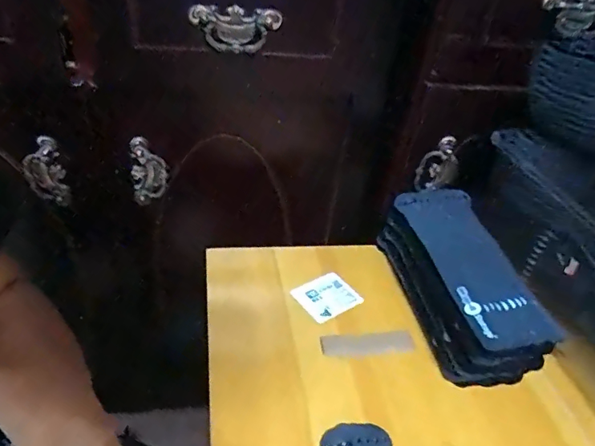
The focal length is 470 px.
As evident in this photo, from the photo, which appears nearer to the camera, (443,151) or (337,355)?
(337,355)

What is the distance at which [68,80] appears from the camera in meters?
0.494

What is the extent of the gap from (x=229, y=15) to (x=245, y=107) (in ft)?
0.328

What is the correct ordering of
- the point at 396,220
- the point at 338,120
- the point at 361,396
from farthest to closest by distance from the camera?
the point at 338,120 → the point at 396,220 → the point at 361,396

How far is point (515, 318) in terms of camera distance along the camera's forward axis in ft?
1.311

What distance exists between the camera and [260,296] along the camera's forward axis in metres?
0.481

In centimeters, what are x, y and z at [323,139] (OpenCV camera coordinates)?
(3.2, -10.2, 57.4)

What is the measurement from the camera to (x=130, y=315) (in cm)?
61.5

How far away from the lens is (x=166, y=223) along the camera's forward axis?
1.998 ft

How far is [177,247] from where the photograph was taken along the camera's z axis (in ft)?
2.029

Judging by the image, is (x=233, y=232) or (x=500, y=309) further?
(x=233, y=232)

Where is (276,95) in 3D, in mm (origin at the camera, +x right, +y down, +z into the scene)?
(-24, -141, 527)

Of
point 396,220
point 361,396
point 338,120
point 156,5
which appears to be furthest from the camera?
point 338,120

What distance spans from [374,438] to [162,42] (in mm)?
411

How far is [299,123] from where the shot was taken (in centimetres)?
55.5

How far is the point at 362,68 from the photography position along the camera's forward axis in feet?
2.073

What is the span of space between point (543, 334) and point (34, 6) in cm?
53.6

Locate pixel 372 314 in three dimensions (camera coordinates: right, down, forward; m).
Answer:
(0.075, 0.092, 0.474)

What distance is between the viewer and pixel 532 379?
0.423 m

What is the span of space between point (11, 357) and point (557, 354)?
1.509 feet

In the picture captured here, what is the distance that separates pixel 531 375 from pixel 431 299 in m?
0.107

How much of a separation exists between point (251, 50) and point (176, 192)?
206mm

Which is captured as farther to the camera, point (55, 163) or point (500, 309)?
point (55, 163)
